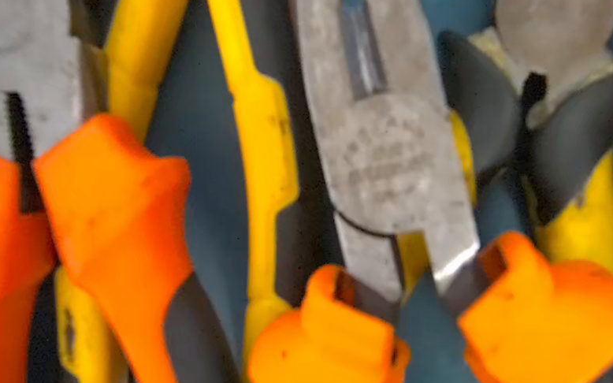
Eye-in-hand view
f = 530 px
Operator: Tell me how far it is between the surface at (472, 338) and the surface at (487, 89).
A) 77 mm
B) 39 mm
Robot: B
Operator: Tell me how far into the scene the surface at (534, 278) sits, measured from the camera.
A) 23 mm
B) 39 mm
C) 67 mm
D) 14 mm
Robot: C
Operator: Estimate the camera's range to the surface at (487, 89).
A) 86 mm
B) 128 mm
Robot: A
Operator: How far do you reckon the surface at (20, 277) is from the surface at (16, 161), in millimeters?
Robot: 18 mm
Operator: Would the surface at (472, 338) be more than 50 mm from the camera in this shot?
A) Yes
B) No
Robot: A
